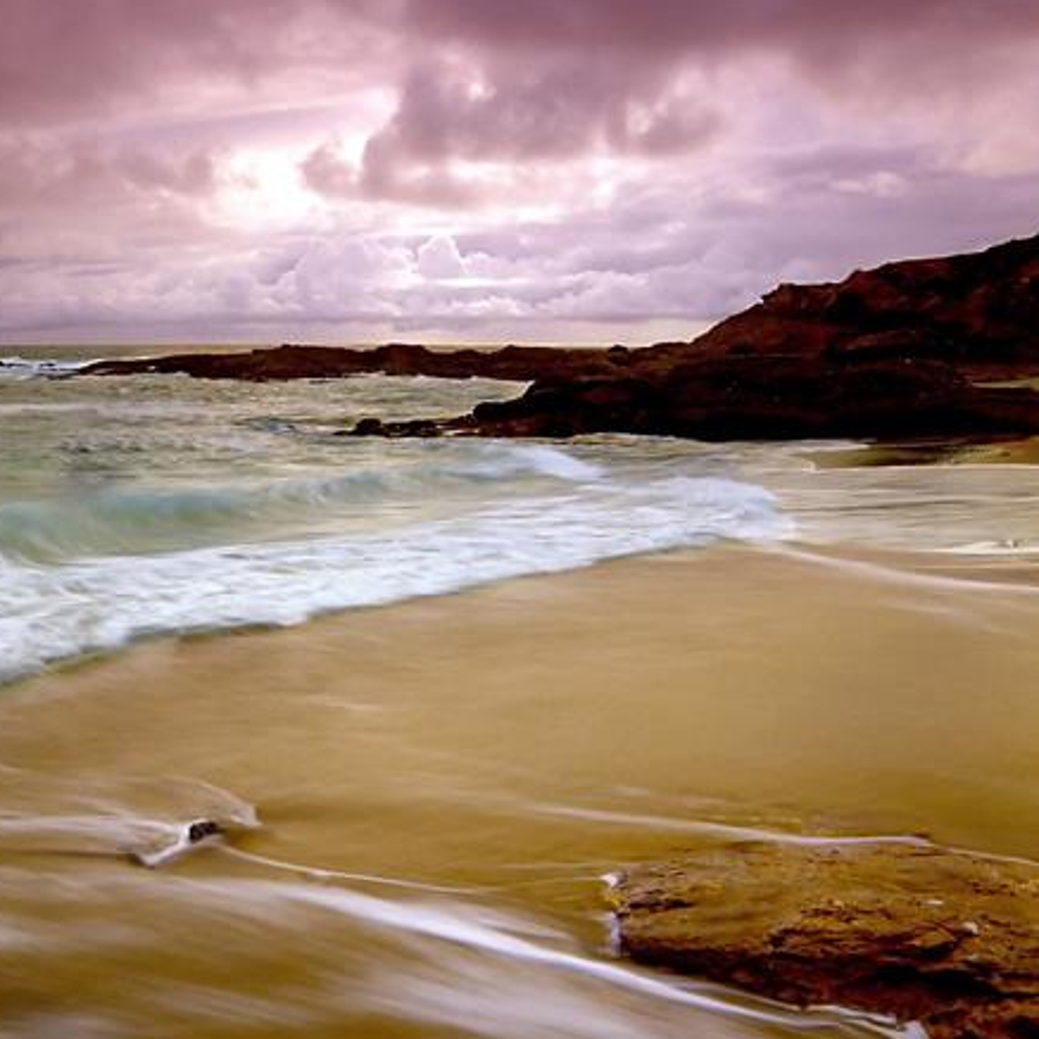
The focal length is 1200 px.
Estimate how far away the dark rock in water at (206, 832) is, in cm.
341.2
